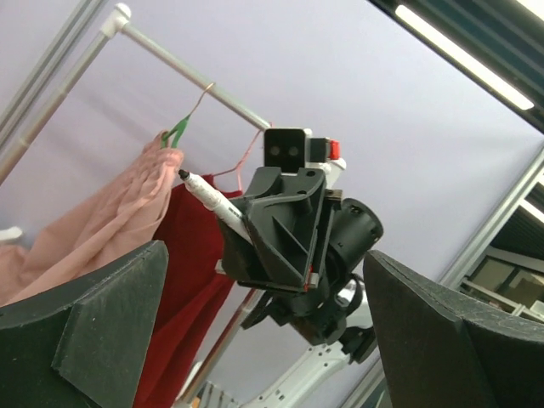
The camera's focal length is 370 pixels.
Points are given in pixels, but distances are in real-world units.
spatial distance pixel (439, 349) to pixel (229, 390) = 90.6 cm
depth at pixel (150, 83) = 82.2 cm
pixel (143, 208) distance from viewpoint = 46.8 cm
